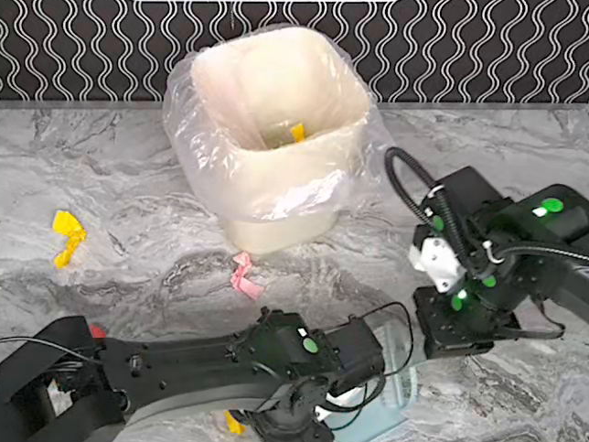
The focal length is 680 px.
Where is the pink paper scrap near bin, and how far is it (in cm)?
(243, 264), 100.0 cm
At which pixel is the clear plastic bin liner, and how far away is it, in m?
(265, 125), 1.059 m
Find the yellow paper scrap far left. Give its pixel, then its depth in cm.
(63, 221), 105.9 cm
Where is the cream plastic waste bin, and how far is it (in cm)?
(284, 110), 104.0 cm
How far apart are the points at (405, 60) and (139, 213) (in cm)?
53.4
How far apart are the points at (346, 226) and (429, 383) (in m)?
0.264
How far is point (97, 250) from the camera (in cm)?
104.5
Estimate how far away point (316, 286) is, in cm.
100.0
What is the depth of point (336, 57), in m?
0.930
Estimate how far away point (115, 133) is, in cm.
119.9
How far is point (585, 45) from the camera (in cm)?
116.2
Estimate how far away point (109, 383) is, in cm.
47.6
